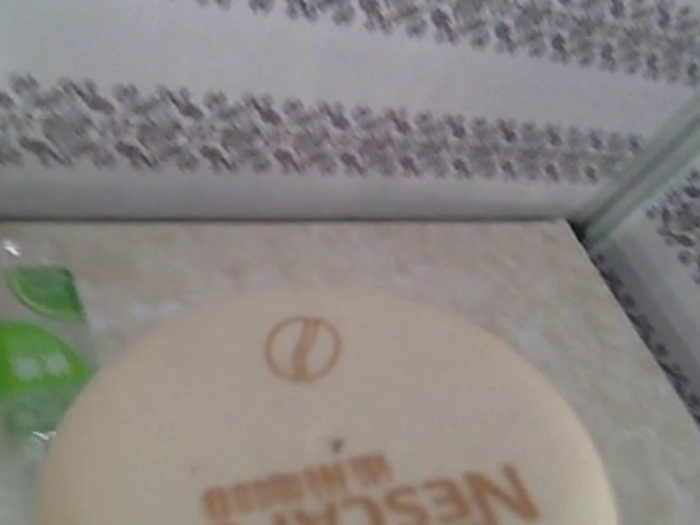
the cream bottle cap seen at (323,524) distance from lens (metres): 0.051
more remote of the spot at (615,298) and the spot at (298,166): spot at (615,298)
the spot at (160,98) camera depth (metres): 0.467
